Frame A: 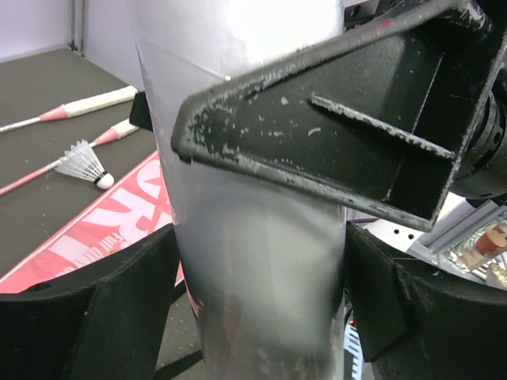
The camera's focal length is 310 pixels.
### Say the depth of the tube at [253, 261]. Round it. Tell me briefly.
About 10 cm.

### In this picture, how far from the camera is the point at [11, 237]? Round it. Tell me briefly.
39 cm or so.

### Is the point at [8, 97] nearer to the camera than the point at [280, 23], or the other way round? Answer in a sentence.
The point at [280, 23] is closer to the camera.

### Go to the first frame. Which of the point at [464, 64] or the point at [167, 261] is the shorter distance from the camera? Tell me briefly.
the point at [464, 64]

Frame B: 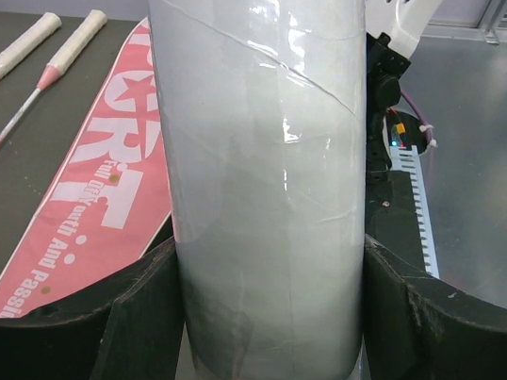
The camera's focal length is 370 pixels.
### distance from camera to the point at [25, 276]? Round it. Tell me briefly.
Around 39 cm.

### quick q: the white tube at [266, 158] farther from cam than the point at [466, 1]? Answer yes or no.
no

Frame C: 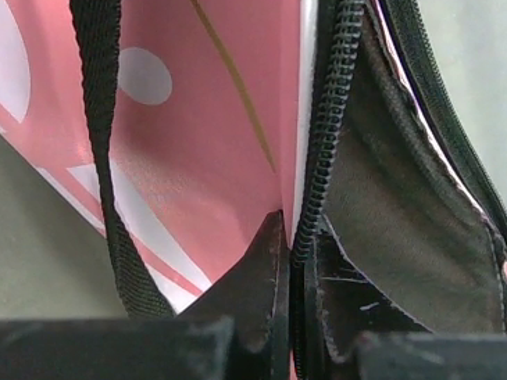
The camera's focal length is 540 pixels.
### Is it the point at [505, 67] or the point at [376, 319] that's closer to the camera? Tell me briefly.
The point at [376, 319], it seems.

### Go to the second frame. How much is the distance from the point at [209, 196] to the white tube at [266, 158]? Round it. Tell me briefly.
Around 2 cm, point to point.

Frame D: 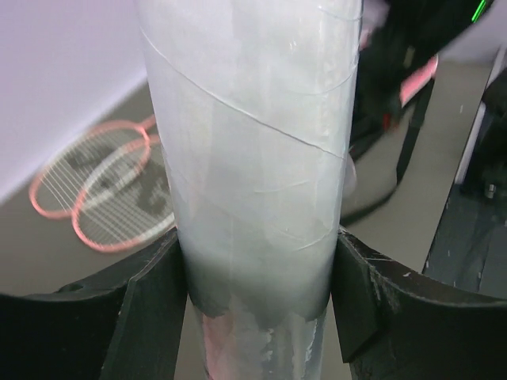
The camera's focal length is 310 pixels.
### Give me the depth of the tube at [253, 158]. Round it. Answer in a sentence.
The depth is 8 cm.

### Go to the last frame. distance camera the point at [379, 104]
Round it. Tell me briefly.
30 cm.

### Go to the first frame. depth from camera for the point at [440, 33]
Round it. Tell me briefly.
Roughly 9 cm from the viewpoint.

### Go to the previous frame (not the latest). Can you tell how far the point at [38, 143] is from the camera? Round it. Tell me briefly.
Estimated at 24 cm.

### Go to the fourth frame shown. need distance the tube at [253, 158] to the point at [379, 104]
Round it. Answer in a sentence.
My estimate is 27 cm.

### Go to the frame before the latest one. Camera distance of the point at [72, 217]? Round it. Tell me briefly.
Close to 26 cm.

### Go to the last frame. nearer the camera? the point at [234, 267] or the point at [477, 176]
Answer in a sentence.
The point at [234, 267] is closer.

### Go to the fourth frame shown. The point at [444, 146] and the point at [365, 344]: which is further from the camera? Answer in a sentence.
The point at [444, 146] is the more distant one.

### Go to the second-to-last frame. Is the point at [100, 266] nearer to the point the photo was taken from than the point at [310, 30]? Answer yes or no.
no

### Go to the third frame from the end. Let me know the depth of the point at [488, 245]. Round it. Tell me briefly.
Depth: 41 cm.

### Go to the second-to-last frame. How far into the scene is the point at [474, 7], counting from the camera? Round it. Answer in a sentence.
I'd estimate 48 cm.

